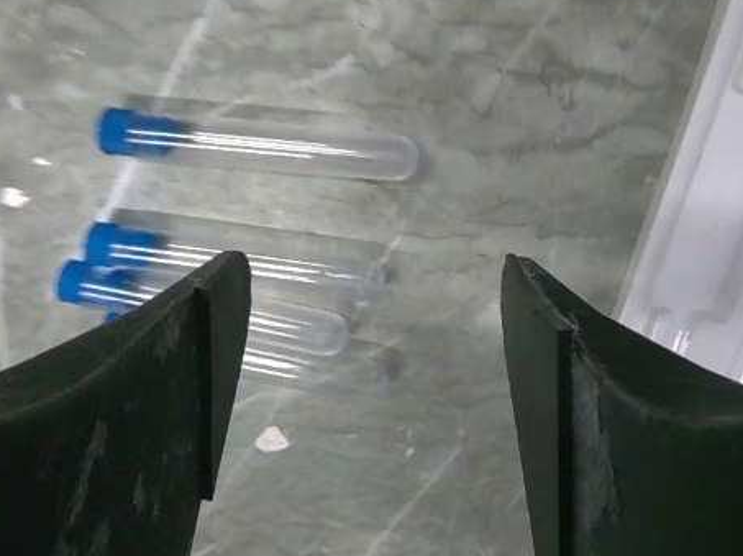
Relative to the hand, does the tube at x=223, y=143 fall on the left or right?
The tube at x=223, y=143? left.
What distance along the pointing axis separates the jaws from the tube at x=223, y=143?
53 millimetres more.
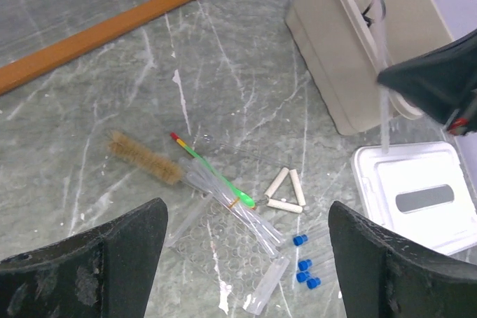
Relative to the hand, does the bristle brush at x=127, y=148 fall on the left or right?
The bristle brush at x=127, y=148? left.
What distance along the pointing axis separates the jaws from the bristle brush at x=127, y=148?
160 millimetres more.
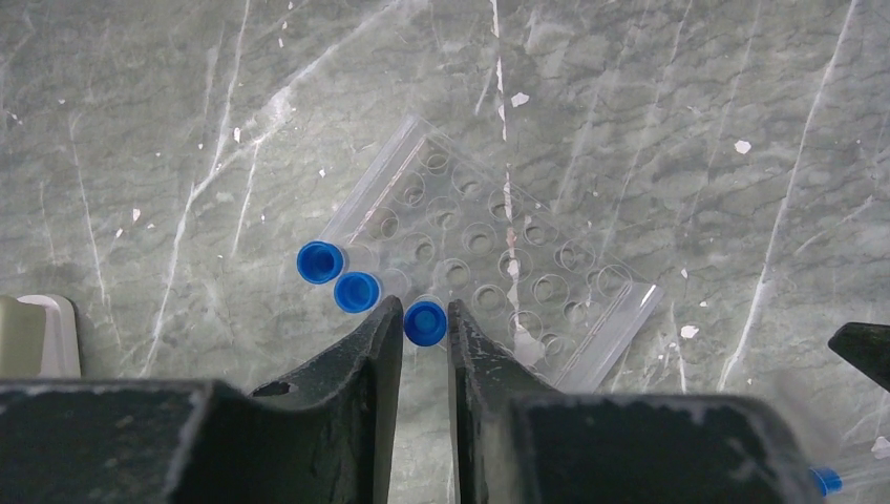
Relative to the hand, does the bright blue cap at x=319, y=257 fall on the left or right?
The bright blue cap at x=319, y=257? left.
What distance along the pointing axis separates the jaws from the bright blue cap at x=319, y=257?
8 millimetres more.
